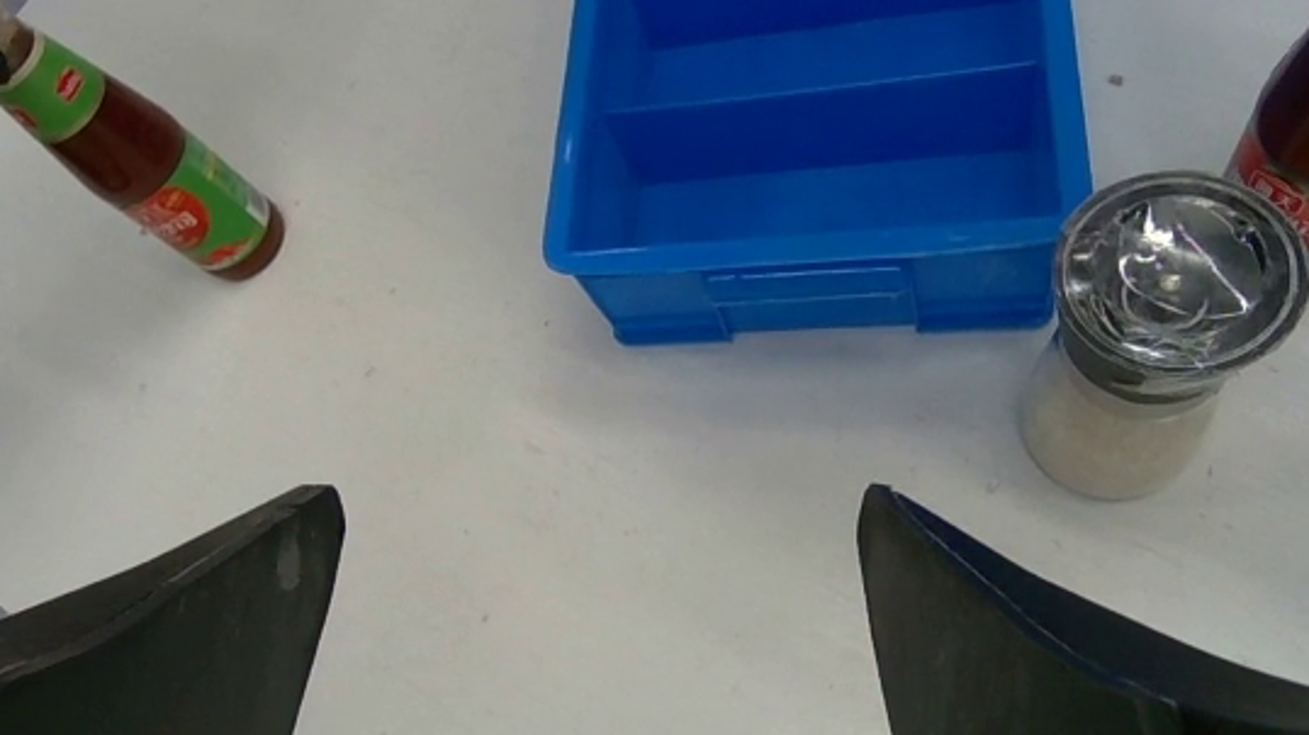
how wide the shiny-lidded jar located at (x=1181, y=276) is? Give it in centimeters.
Edge to edge, the shiny-lidded jar located at (x=1181, y=276) spans 5.4 cm.
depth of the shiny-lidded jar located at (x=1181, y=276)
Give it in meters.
From the viewpoint of this photo, the shiny-lidded jar located at (x=1181, y=276) is 0.252 m away.
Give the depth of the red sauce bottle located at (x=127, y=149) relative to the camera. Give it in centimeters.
The depth of the red sauce bottle located at (x=127, y=149) is 43.5 cm.
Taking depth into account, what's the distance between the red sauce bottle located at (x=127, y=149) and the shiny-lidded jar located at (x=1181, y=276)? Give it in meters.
The distance separating the red sauce bottle located at (x=127, y=149) and the shiny-lidded jar located at (x=1181, y=276) is roughly 0.429 m.
